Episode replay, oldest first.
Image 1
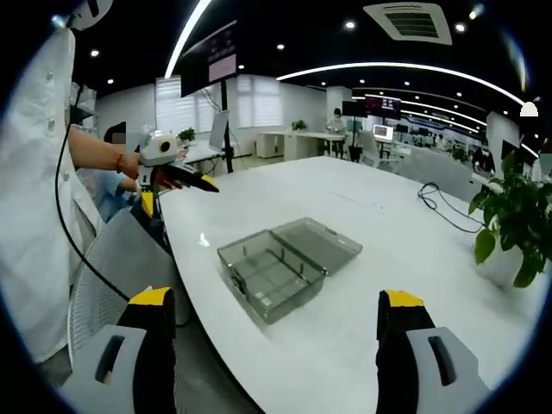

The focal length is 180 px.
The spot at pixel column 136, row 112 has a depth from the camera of 317.5 cm.
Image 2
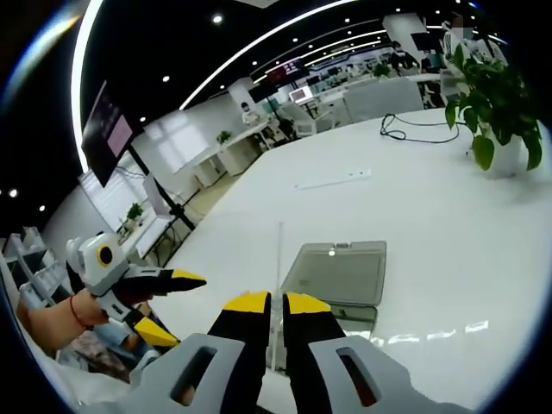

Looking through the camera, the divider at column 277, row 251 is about 42.0 cm away.
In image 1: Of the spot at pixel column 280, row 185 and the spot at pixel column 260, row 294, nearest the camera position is the spot at pixel column 260, row 294.
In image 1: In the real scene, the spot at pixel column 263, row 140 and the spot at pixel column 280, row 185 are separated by 440.2 cm, point to point.
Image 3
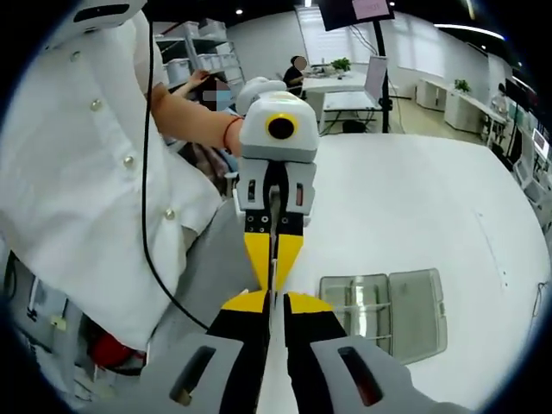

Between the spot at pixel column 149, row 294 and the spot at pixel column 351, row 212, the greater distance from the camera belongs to the spot at pixel column 351, row 212.
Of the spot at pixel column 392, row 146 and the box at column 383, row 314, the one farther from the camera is the spot at pixel column 392, row 146.
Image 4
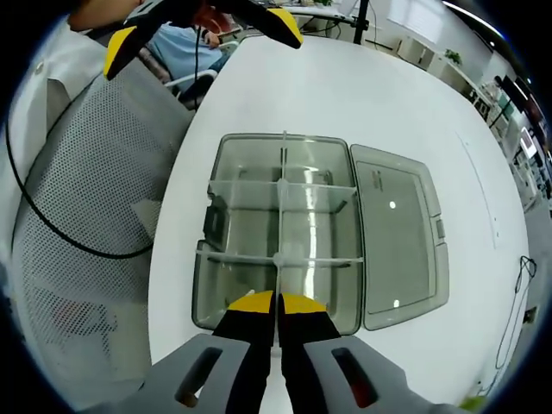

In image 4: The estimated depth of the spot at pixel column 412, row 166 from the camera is 16.3 cm.
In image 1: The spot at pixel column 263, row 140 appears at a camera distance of 474.5 cm.
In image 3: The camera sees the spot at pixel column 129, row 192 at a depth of 14.8 cm.
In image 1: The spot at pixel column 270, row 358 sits 17.7 cm from the camera.
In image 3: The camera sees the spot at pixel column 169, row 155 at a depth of 23.6 cm.
